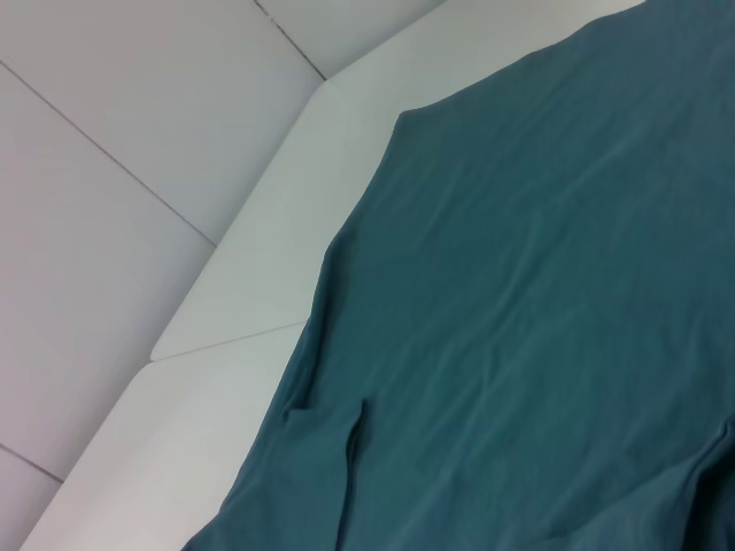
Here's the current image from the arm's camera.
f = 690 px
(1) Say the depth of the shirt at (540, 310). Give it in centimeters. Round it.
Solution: 43
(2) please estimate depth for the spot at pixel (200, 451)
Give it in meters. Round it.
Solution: 0.64
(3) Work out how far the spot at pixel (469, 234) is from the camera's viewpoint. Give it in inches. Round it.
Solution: 22
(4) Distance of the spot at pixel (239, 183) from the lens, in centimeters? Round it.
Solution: 112
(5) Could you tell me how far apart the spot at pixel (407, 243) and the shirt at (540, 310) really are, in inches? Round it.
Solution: 8
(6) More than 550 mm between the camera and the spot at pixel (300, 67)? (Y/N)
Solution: Y
